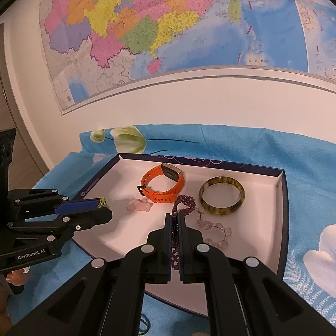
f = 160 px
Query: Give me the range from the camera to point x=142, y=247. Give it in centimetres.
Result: Roughly 8cm.
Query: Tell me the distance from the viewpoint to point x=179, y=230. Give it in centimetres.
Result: Roughly 9cm.
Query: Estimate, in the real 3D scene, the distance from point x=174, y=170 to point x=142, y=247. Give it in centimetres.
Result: Roughly 16cm.
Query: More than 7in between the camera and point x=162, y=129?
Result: Yes.
